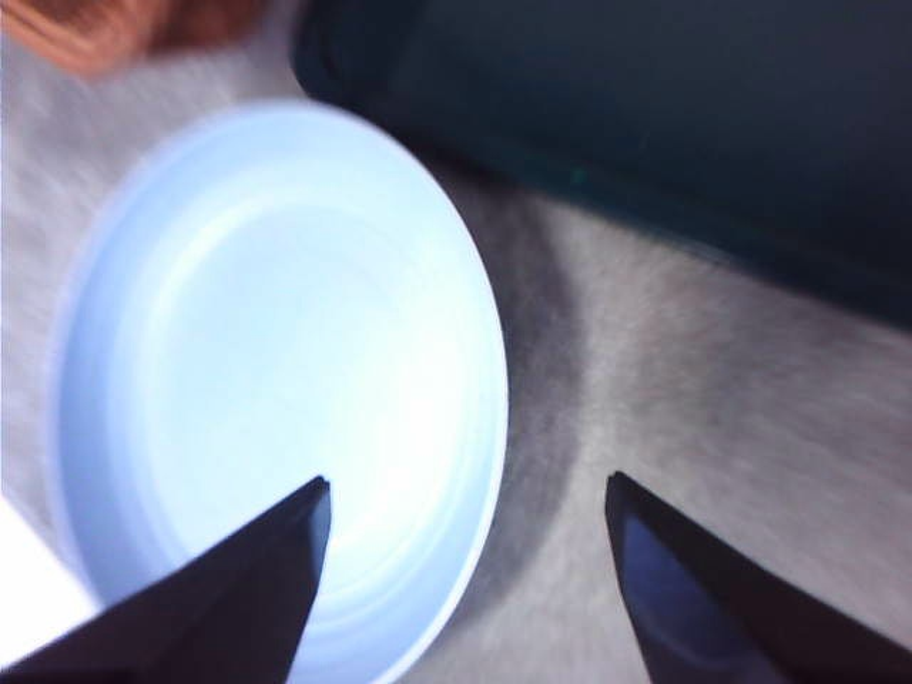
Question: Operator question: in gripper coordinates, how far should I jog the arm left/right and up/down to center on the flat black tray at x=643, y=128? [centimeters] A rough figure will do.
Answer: right: 5 centimeters and up: 6 centimeters

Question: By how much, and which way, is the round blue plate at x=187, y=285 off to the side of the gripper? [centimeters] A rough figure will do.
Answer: left: 11 centimeters

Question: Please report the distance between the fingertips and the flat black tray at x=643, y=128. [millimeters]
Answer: 115 millimeters

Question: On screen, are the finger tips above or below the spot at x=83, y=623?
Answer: above

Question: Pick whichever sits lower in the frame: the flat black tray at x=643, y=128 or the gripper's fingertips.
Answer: the gripper's fingertips

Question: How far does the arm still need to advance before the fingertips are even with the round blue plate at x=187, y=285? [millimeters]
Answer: 147 millimeters

